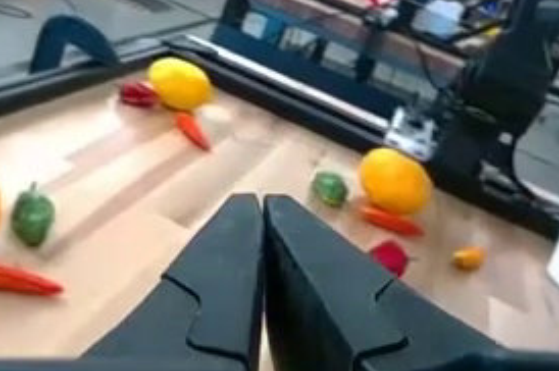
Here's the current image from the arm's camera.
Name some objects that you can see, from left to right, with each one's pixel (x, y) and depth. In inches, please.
1. green bell pepper: [33, 213]; 15.6 in
2. blue chair: [58, 33]; 28.2 in
3. red chili pepper: [141, 94]; 26.0 in
4. yellow lemon: [176, 82]; 26.6 in
5. green bell pepper: [329, 188]; 23.5 in
6. orange carrot: [398, 225]; 23.0 in

